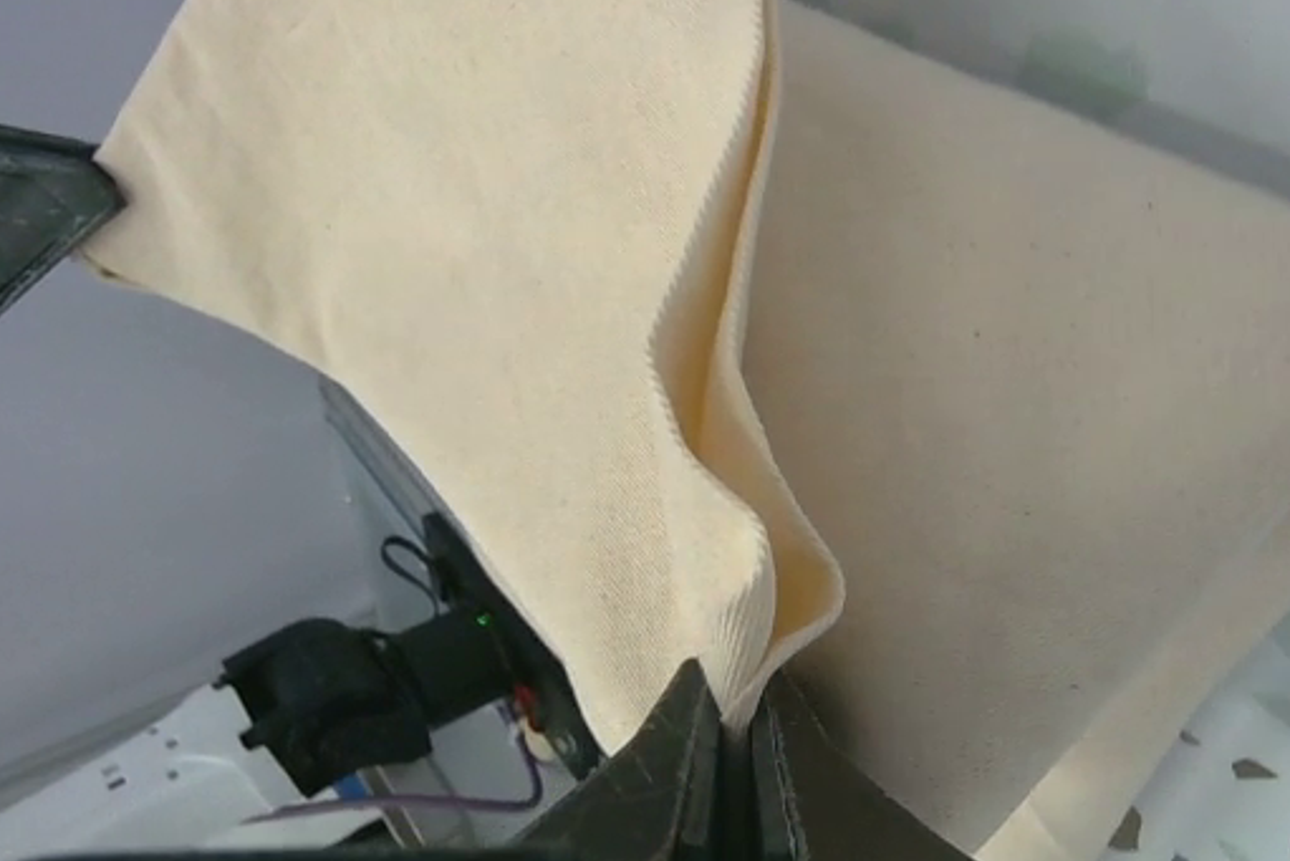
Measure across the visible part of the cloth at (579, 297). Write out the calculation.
True span ~ 27.9 cm
Endpoints: (136, 92), (1274, 620)
Apparent span = sqrt((1274 - 136)**2 + (620 - 92)**2) = 1255 px
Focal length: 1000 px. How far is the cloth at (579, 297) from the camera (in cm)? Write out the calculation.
Distance from the camera = focal length * true span / apparent span = 1000 * 27.9 / 1255 = 22.2 cm
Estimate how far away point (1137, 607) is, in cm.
14.2
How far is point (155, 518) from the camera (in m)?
0.736
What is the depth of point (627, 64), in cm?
16.4
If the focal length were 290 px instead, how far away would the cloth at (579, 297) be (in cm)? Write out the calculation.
Distance from the camera = focal length * true span / apparent span = 290 * 27.9 / 1255 = 6.4 cm
